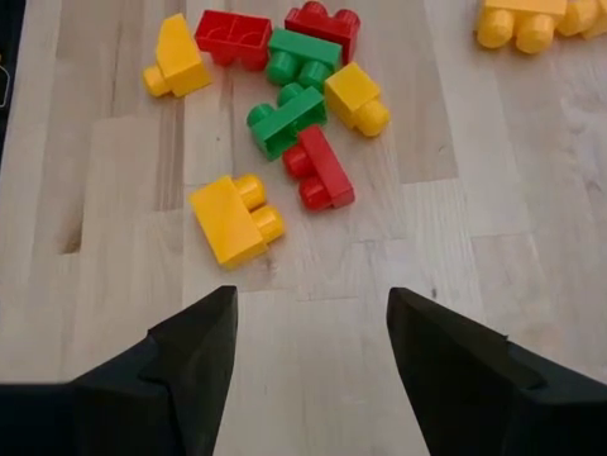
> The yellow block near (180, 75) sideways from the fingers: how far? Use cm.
10.0 to the left
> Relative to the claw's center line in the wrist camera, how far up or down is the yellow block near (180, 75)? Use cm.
5.8 up
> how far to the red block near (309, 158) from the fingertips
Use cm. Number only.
23.2
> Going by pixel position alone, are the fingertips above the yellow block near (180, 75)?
no
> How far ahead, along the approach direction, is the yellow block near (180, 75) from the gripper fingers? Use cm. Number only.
29.4
